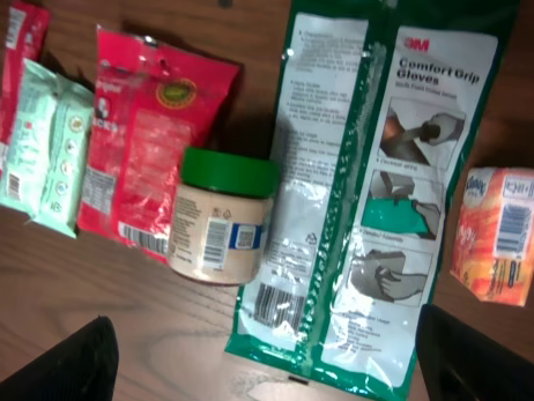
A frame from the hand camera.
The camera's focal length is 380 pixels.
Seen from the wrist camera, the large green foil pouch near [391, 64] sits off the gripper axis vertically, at 2.1 inches up.
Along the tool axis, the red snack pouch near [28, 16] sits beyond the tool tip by 11.0 inches.
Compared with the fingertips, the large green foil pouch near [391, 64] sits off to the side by 3.3 inches to the right.
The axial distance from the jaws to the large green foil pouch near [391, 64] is 7.3 inches.
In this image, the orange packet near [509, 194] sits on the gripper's right.
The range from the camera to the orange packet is 7.8 inches.
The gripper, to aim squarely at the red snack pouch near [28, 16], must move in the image up.
